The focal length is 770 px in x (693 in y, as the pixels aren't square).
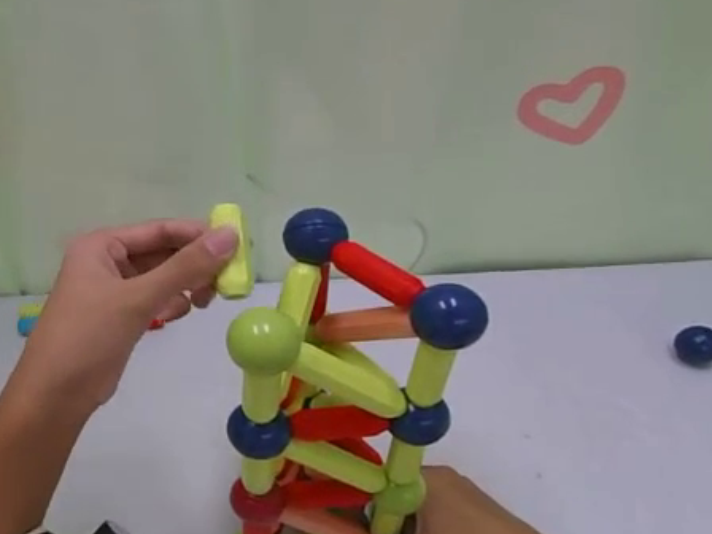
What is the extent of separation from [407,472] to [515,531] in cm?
7.9

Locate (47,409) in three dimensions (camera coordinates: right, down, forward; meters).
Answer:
(-0.139, 0.074, 0.337)

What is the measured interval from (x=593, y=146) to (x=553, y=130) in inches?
1.74

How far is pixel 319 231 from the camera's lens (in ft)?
1.38

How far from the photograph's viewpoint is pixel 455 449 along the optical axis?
65.0 centimetres

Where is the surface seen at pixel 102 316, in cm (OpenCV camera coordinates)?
(-11.3, 2.5, 34.0)

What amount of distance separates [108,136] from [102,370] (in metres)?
0.33

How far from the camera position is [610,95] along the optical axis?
704 mm

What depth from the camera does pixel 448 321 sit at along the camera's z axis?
15.14 inches

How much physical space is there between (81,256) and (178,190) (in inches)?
12.44

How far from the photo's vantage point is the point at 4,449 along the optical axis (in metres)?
0.33

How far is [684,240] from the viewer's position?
842 millimetres

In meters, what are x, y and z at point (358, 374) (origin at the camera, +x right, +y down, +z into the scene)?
(0.000, 0.059, 0.401)

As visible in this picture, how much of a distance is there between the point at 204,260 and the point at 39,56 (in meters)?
0.32

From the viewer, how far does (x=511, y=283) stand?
814 mm

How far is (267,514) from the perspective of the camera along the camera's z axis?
19.05 inches

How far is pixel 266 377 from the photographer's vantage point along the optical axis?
0.39m
